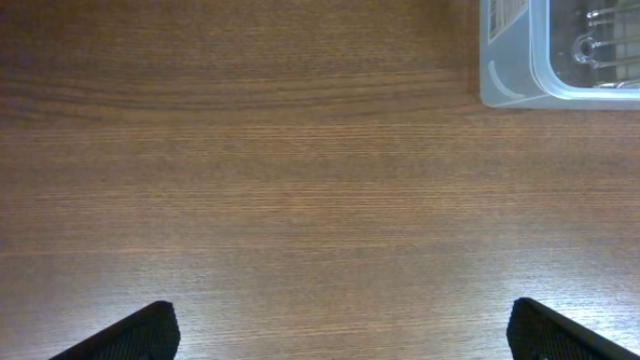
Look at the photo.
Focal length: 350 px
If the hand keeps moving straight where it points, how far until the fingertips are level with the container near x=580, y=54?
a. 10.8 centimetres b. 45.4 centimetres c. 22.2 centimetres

c

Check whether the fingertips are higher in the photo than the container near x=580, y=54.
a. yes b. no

b

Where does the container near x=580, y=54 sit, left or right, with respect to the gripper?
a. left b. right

b

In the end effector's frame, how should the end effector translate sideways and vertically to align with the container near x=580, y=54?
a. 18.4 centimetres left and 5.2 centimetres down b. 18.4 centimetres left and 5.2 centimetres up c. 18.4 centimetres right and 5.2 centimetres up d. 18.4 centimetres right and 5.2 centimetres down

c

